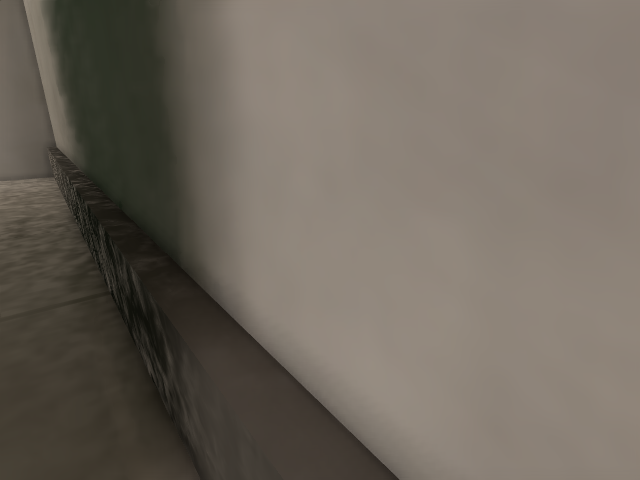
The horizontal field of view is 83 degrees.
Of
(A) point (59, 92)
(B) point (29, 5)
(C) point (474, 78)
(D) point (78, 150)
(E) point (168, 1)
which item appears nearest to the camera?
(C) point (474, 78)

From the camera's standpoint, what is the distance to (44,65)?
1671 millimetres

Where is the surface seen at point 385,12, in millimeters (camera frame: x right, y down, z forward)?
(26, -91, 144)

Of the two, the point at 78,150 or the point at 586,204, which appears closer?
the point at 586,204

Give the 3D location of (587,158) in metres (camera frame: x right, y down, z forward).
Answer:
(0.075, -0.023, 0.101)

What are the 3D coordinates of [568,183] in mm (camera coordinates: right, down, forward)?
(73, -17, 106)

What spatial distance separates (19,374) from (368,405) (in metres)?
0.591

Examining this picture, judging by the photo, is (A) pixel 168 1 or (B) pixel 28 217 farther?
(B) pixel 28 217

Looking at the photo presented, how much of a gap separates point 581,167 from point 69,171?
1.511m

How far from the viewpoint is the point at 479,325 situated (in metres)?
0.138

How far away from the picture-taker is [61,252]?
1.014 m

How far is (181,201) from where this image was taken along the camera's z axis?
1.343ft

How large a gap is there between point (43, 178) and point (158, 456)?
241.1 centimetres

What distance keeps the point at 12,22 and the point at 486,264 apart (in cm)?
278.2

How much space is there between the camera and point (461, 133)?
0.129 meters

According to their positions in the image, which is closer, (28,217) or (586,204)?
(586,204)

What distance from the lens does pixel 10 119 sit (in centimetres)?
204.9

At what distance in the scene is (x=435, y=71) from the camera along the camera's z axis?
13.2 cm

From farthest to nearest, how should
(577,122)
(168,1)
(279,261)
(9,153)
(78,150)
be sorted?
(9,153)
(78,150)
(168,1)
(279,261)
(577,122)

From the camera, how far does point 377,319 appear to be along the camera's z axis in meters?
0.184

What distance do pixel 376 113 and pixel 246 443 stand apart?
21.6cm

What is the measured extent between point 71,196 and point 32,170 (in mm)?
1357

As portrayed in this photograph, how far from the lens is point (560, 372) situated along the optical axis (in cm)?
11.8
